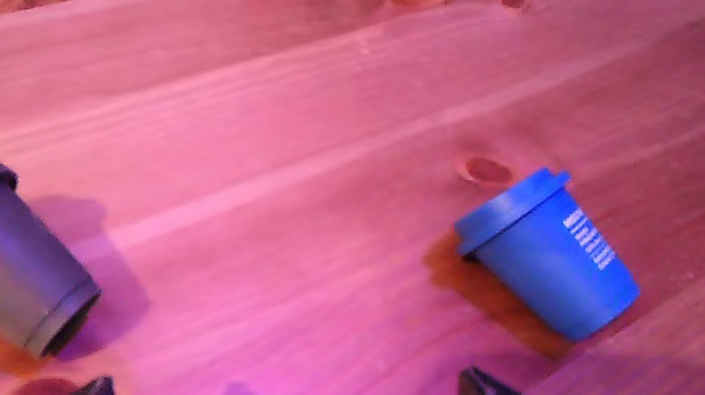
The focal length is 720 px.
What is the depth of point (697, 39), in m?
0.312
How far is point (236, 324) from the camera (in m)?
0.191
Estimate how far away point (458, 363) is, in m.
0.197
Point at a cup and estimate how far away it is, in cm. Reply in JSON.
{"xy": [531, 236], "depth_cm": 19.6}
